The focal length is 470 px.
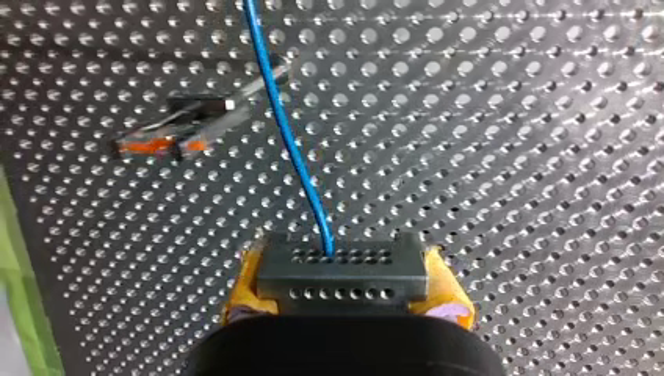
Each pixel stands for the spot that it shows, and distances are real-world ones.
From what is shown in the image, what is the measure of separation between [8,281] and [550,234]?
0.487 metres

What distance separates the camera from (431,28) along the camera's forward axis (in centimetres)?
28.7

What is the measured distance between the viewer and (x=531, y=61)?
0.935 feet

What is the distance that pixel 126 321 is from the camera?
0.451 m

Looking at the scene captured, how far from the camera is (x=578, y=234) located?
327 millimetres

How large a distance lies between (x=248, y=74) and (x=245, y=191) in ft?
0.295

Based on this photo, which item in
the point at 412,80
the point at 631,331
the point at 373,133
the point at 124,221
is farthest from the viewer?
the point at 124,221

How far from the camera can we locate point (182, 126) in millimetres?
197

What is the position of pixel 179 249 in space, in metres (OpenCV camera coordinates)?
(-0.131, 0.041, 0.400)

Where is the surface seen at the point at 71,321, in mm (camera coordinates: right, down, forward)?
(-258, 119, 466)

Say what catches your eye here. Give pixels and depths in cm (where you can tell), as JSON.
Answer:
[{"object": "blue cable", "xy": [285, 132]}, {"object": "dark grey connector", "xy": [342, 267], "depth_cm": 11.5}]

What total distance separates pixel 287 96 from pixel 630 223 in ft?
0.807

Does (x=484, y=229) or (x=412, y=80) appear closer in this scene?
(x=412, y=80)

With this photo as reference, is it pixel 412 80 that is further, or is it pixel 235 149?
pixel 235 149

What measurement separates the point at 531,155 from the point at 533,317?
0.132m

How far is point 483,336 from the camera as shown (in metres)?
0.381

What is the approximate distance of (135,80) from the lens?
0.344m

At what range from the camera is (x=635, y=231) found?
0.318 metres
